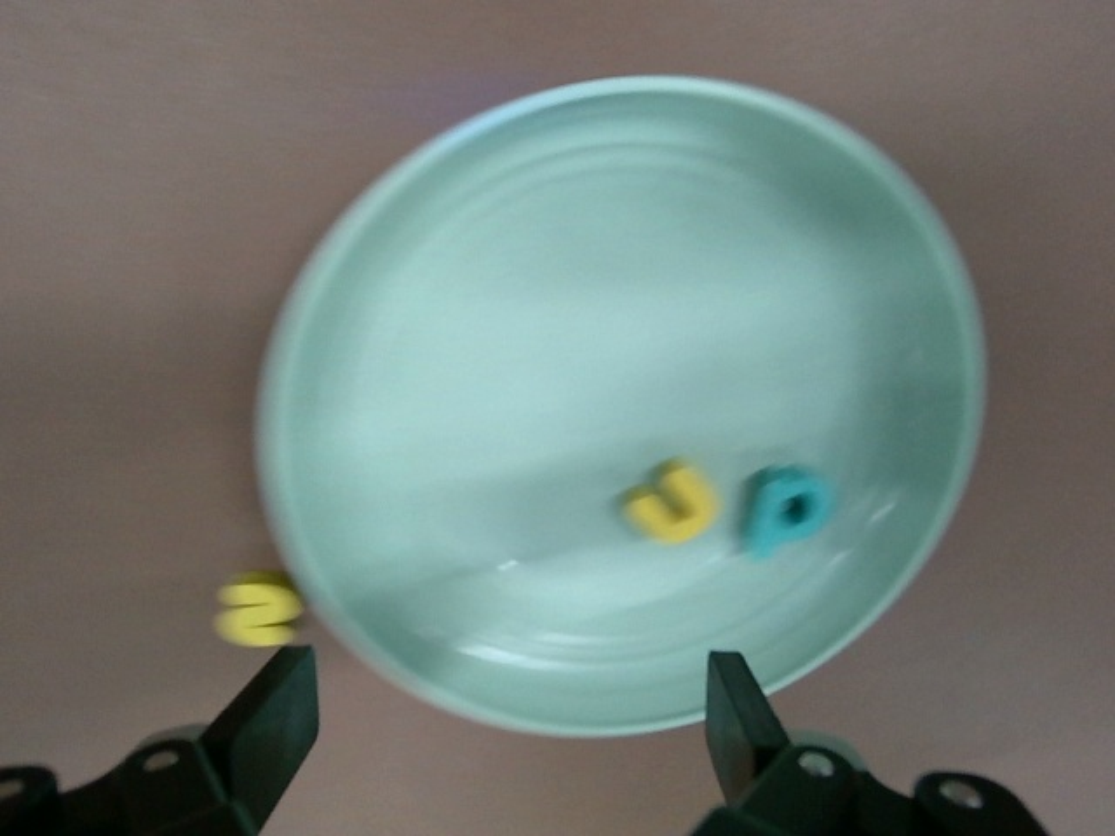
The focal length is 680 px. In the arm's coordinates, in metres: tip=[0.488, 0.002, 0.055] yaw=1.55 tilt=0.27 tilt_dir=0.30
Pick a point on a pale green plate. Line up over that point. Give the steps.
Pale green plate: pixel (617, 277)
Where the gripper would land: (510, 538)
Offset right in the image ≈ 0.033 m
Offset up in the image ≈ 0.084 m
Image right, in the arm's axes = (cos(yaw), sin(yaw)) = (cos(1.55), sin(1.55)) = (0.021, 1.000)
Image up, in the arm's axes = (-sin(yaw), cos(yaw)) = (-1.000, 0.021)
Move = offset right × image right + offset up × image up = 0.033 × (0.021, 1.000) + 0.084 × (-1.000, 0.021) = (-0.083, 0.035) m
Goal = tip + move = (0.488, 0.002) + (-0.083, 0.035) = (0.405, 0.037) m
Distance to move = √((-0.083)² + 0.035²) = 0.090 m
Already lined up (within 0.02 m)? 0.090 ≥ 0.02, so no
